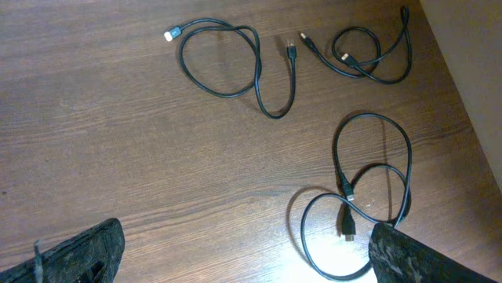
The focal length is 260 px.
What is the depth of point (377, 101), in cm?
47.9
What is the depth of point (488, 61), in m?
0.461
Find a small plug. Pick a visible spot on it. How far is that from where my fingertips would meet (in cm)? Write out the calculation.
Where the fingertips would meet: pixel (248, 234), depth ≈ 9.5 cm
Small plug: pixel (347, 220), depth ≈ 42.0 cm
Forward = object depth - fingertip depth = 42.0 - 9.5 = 32.5 cm
Right of the fingertips ≈ 16.5 cm
Down from the fingertips ≈ 9.7 cm
Straight-line distance = √(forward² + right² + down²) = √(32.5² + 16.5² + 9.7²) = 37.7 cm
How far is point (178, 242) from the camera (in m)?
0.372
